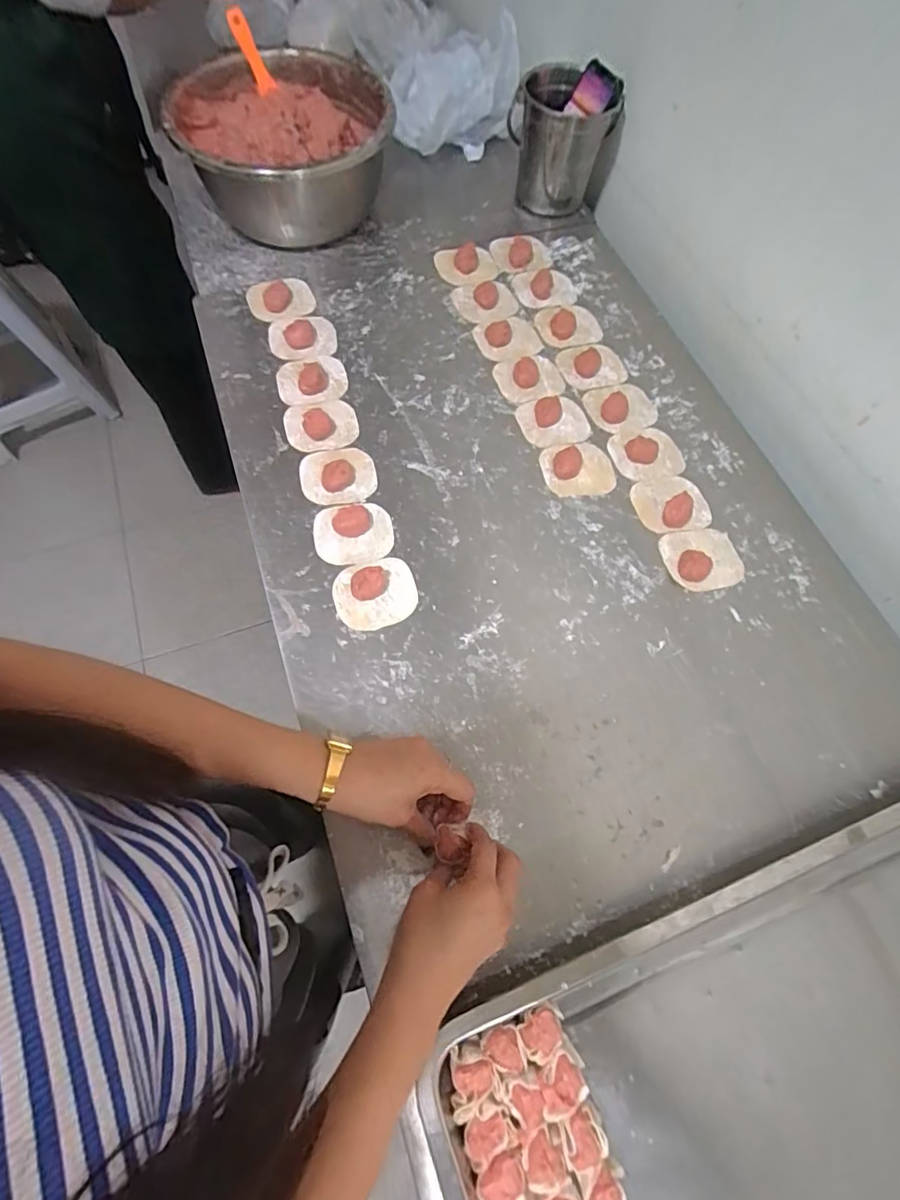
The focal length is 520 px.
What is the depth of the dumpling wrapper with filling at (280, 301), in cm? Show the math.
Edge pixels: (248, 306), (313, 293)
True size ≈ 8.8 cm
Size in pixels = sqrt((313 - 248)^2 + (306 - 293)^2) = 66 px
Distance from the camera = focal length * true size / size in pixels = 520 * 8.8 / 66 = 69.3 cm
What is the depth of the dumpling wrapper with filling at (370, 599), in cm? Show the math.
Edge pixels: (334, 608), (416, 586)
True size ≈ 8.6 cm
Size in pixels = sqrt((416 - 334)^2 + (608 - 586)^2) = 85 px
Distance from the camera = focal length * true size / size in pixels = 520 * 8.6 / 85 = 52.6 cm
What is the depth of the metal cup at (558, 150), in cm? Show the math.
Edge pixels: (579, 66), (519, 208)
True size ≈ 22.1 cm
Size in pixels = sqrt((579 - 519)^2 + (208 - 66)^2) = 154 px
Distance from the camera = focal length * true size / size in pixels = 520 * 22.1 / 154 = 74.6 cm
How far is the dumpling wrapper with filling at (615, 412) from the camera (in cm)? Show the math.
Edge pixels: (588, 415), (652, 403)
True size ≈ 8.3 cm
Size in pixels = sqrt((652 - 588)^2 + (415 - 403)^2) = 65 px
Distance from the camera = focal length * true size / size in pixels = 520 * 8.3 / 65 = 66.4 cm
